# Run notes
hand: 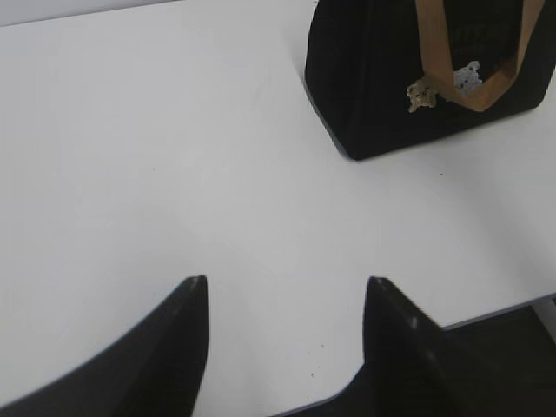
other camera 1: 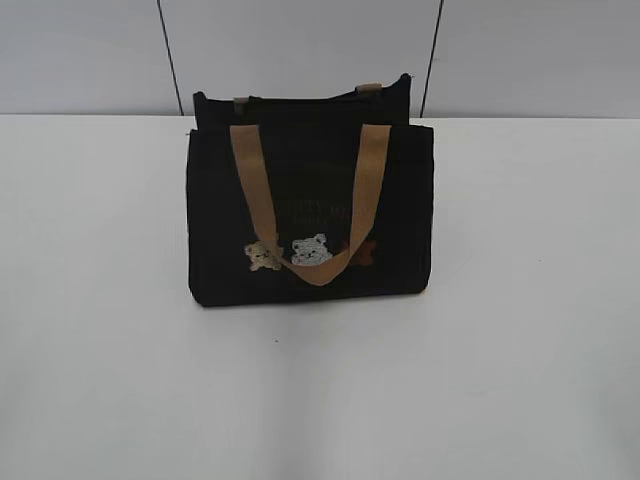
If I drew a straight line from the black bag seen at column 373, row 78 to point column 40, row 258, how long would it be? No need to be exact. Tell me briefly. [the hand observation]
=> Approximately 31 cm.
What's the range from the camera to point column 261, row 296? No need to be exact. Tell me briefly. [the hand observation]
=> Looks like 33 cm.
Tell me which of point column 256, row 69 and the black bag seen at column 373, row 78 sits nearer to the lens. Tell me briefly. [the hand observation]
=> Looks like the black bag seen at column 373, row 78.
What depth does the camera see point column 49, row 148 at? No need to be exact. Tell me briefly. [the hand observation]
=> 42 cm.
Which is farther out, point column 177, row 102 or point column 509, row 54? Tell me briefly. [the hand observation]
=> Point column 177, row 102, by depth.
